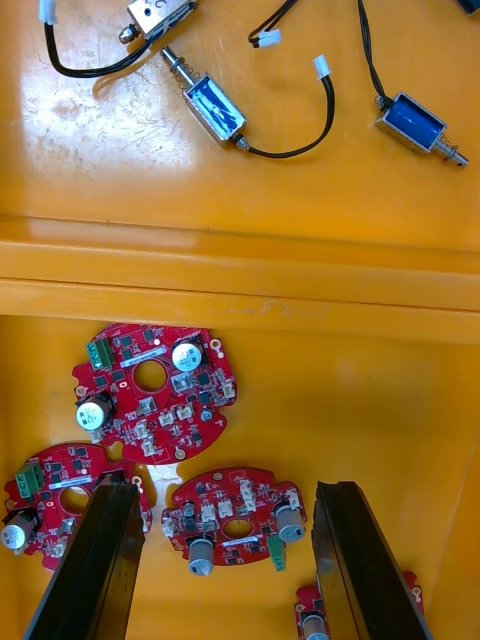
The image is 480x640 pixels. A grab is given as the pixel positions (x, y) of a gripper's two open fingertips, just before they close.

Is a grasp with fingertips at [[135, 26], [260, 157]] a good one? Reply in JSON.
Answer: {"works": false, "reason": "blocked"}

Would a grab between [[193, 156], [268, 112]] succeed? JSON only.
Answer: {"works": true}

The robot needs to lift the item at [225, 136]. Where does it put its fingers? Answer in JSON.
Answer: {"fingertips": [[174, 121], [227, 66]]}

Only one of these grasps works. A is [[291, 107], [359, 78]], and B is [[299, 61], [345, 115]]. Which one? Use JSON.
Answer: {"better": "A", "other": "slips"}

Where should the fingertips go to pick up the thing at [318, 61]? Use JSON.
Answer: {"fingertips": [[289, 100], [356, 77]]}

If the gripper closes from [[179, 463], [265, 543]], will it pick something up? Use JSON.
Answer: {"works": false, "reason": "finger_hits_object"}

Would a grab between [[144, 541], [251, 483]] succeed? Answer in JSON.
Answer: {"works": false, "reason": "finger_hits_object"}

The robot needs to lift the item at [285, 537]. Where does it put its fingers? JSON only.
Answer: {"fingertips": [[218, 557], [232, 449]]}

